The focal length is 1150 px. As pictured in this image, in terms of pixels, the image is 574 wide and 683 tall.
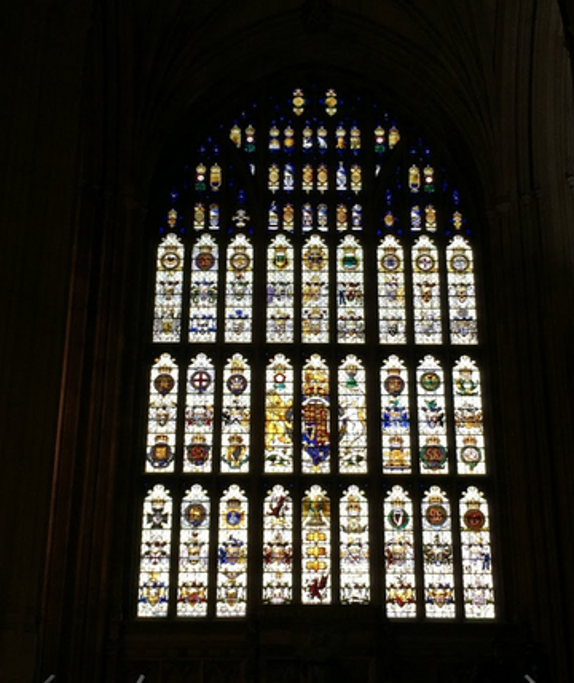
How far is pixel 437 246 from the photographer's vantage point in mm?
18798

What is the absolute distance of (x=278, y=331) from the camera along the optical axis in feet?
59.4

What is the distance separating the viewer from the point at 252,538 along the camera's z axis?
16655 millimetres

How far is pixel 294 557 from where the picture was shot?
16.5 meters

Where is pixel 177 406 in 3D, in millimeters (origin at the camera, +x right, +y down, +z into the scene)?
(-1668, 987, 17579)

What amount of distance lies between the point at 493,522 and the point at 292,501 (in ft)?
9.66

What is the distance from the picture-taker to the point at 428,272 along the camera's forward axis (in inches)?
735

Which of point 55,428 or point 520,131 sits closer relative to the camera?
point 55,428

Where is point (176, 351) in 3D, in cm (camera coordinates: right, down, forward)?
(-173, 16, 1793)

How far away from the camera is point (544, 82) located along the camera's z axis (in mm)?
17277

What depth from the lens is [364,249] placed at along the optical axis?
18.7 meters

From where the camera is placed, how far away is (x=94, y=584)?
51.5 feet

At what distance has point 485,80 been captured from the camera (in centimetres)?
1819

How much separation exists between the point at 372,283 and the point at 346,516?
3.87 metres

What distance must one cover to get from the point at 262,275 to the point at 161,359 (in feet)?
7.02

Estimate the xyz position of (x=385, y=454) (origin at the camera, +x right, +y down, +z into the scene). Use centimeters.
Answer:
(147, 169, 1723)

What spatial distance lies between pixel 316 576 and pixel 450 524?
2126mm

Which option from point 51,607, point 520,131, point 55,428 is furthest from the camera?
point 520,131

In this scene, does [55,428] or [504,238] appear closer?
[55,428]

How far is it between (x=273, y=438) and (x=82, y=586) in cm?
363

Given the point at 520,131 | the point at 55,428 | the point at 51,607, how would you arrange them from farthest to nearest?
the point at 520,131
the point at 51,607
the point at 55,428

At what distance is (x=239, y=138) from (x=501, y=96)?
4468 millimetres

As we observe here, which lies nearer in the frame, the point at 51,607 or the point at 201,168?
the point at 51,607
